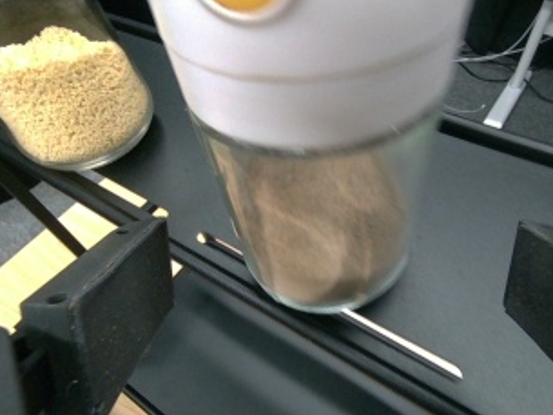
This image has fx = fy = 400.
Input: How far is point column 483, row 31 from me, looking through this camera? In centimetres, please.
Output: 160.2 cm
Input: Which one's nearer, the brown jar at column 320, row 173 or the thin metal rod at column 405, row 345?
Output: the brown jar
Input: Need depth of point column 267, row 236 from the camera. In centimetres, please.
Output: 11.9 cm
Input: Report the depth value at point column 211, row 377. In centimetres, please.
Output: 39.4 cm
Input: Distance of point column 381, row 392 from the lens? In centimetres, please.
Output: 36.1 cm
